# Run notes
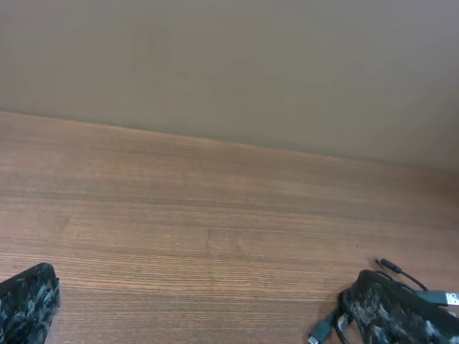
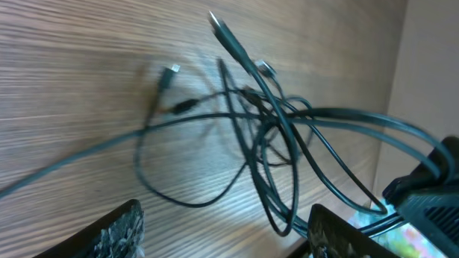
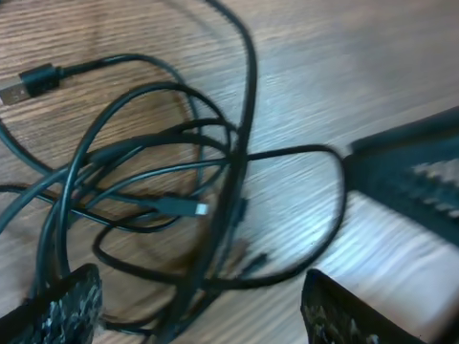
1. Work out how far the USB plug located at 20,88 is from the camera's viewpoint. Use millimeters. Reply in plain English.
That's 149mm.
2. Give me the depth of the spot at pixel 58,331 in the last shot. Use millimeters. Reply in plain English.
I'd say 66mm.
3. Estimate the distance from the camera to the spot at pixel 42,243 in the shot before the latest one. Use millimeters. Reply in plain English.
173mm or so.
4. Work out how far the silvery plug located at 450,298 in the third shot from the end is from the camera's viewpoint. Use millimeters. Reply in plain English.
It's roughly 326mm from the lens.
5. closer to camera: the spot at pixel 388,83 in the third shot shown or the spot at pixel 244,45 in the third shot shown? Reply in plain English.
Looks like the spot at pixel 244,45 in the third shot shown.
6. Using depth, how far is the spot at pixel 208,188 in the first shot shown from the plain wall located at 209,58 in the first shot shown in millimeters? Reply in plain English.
Best guess: 253mm.
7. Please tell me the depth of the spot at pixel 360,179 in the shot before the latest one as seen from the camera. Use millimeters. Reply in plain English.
About 713mm from the camera.
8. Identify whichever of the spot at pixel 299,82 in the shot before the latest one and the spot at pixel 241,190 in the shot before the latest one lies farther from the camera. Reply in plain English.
the spot at pixel 299,82 in the shot before the latest one
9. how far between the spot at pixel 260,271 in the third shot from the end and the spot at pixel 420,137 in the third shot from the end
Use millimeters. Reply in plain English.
I get 591mm.
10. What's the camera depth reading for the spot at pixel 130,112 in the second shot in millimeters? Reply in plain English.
About 201mm from the camera.
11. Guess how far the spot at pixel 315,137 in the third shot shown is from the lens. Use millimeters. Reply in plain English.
Roughly 259mm from the viewpoint.
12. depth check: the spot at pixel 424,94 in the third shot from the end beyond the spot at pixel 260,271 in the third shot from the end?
Yes.
